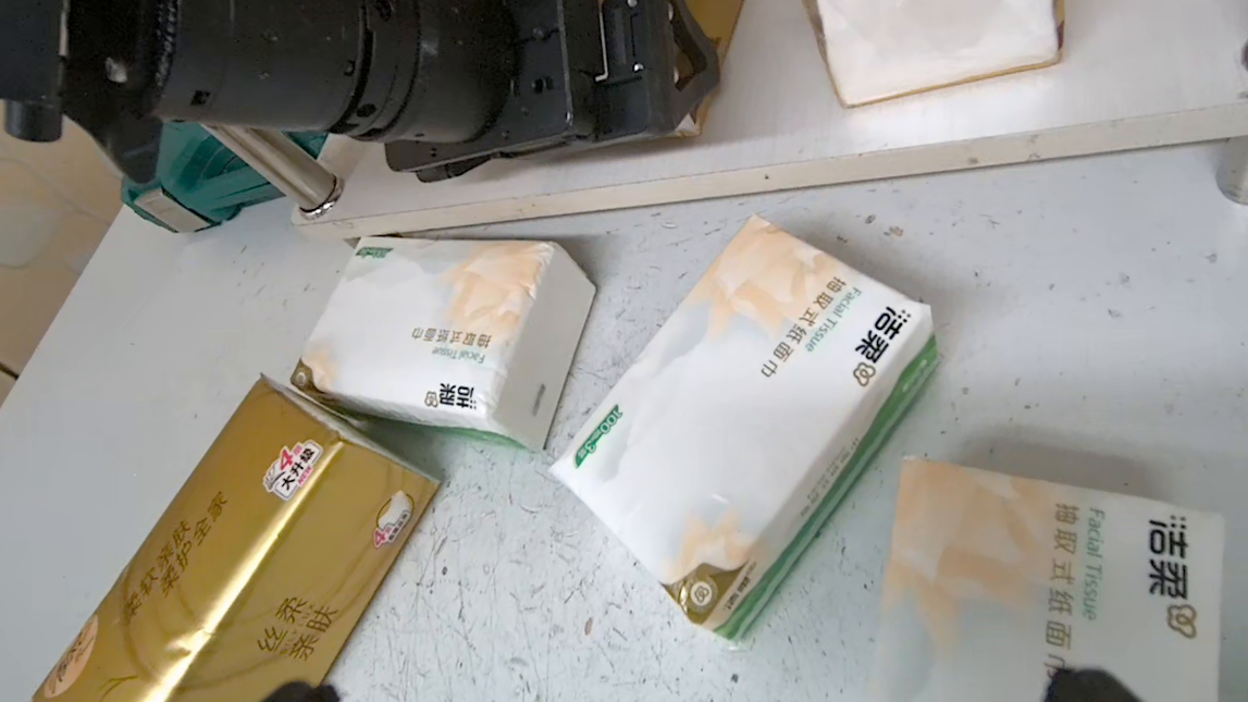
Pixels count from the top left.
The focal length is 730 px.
To centre the gold tissue pack @ (227, 615) in the photo, should the camera be panned right or left? Answer in JSON.

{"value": "left"}

In the picture, if the gold tissue pack @ (227, 615) slid a little to the left, would the sideways gap between the gold tissue pack @ (227, 615) and the white tissue pack @ (445, 334) widen? Answer in JSON.

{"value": "yes"}

